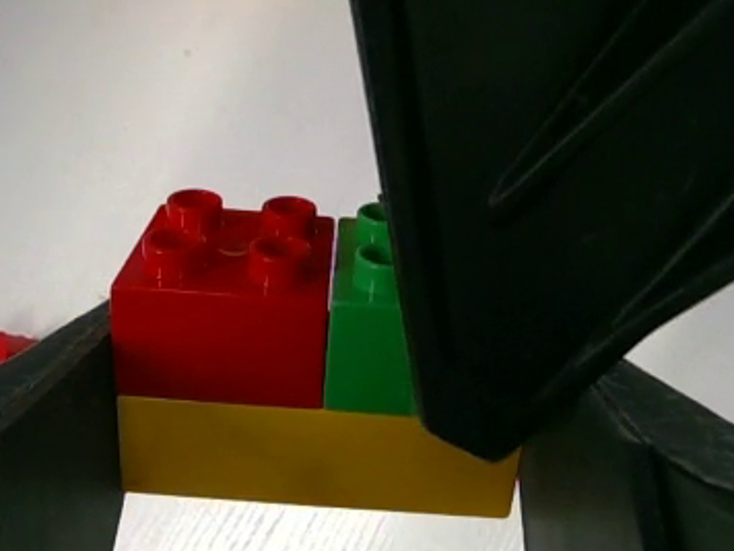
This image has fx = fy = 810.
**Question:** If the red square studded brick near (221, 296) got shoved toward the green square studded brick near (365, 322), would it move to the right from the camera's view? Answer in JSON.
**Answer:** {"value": "yes"}

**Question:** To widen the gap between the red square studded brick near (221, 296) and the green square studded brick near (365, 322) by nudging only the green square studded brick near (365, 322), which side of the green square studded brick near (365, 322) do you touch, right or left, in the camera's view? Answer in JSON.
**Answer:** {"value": "left"}

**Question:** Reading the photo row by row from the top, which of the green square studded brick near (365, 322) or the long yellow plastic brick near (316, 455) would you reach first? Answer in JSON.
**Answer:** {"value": "the green square studded brick"}

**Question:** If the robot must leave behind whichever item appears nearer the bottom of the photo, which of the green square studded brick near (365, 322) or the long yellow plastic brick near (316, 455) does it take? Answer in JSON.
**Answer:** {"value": "the green square studded brick"}

